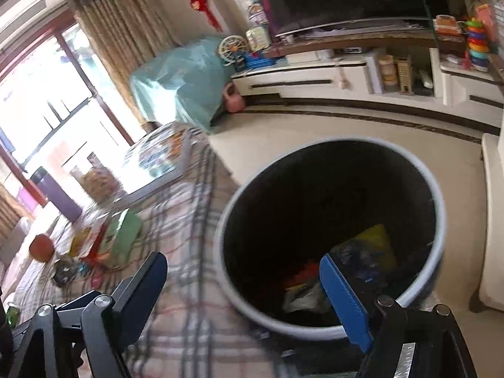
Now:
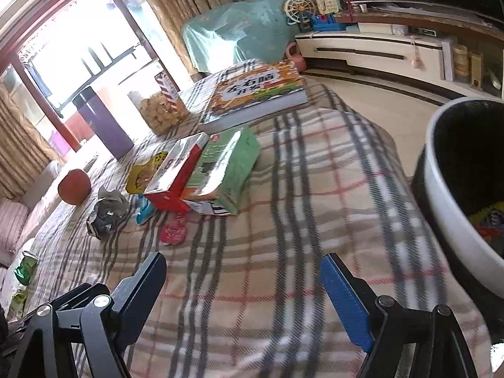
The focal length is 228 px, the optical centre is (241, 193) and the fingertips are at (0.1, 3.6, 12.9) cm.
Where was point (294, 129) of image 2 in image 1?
[163, 204]
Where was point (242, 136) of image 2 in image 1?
[126, 216]
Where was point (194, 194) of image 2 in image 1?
[100, 258]
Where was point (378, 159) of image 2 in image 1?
[192, 228]
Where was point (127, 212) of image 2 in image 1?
[76, 268]
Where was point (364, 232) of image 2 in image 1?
[172, 279]
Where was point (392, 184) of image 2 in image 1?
[192, 246]
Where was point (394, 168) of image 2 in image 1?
[206, 232]
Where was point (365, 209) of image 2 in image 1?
[177, 263]
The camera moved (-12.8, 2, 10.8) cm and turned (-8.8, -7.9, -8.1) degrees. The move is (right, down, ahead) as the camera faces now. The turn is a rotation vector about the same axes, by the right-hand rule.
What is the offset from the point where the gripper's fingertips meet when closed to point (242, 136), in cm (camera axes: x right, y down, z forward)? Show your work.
In image 1: (126, 216)
Lens distortion: too large to triangulate
Depth ≈ 21.7 cm
Right of the camera ≈ 0.1 cm
Down from the camera ≈ -5.6 cm
From the fingertips = (right, down, depth) - fingertips = (0.1, -5.6, 21.7) - (0.1, 3.6, 12.9) = (0.0, -9.2, 8.8) cm
Between the fingers? no
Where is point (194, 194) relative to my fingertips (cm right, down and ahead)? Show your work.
In image 1: (100, 258)
Lens distortion: too large to triangulate
Depth ≈ 19.8 cm
Right of the camera = (x - centre x) × depth / focal length = (194 - 241) × 19.8 / 228 = -4.1 cm
Down from the camera = (y - centre y) × depth / focal length = (194 - 193) × 19.8 / 228 = 0.1 cm
From the fingertips = (right, down, depth) - fingertips = (-4.1, 0.1, 19.8) - (0.1, 3.6, 12.9) = (-4.2, -3.5, 6.9) cm
Between the fingers? no
